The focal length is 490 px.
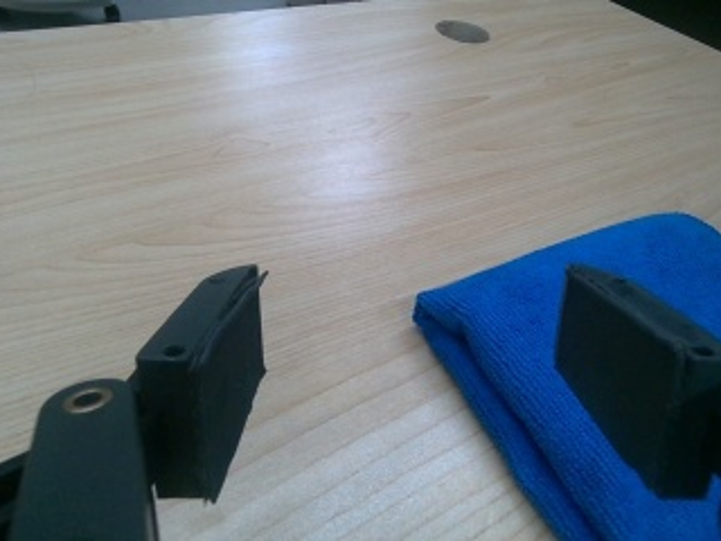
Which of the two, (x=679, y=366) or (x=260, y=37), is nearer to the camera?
(x=679, y=366)

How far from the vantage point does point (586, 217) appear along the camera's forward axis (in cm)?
26.8

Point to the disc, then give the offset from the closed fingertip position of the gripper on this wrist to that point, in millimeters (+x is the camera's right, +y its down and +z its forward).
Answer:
[465,34], offset (83, -216, 317)

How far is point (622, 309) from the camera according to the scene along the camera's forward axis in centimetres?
8.2

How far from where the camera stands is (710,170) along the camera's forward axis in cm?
32.1

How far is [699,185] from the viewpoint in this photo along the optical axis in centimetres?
30.5

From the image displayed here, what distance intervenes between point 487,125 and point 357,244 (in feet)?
0.502

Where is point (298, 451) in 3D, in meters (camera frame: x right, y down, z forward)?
(-0.020, 0.060, 0.161)

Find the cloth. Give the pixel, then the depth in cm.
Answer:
[672,280], 21.2 cm

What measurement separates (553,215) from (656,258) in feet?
0.201

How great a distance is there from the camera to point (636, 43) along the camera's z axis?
1.543 ft

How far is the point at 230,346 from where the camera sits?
82 mm

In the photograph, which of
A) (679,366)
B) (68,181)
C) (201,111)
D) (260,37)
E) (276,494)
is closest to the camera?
(679,366)

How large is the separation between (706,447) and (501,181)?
0.744ft

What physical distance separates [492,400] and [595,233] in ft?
0.338

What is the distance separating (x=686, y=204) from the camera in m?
0.290

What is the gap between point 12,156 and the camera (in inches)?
9.59

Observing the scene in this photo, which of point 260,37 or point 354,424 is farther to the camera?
point 260,37

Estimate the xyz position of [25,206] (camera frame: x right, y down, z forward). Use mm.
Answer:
(-152, -29, 221)
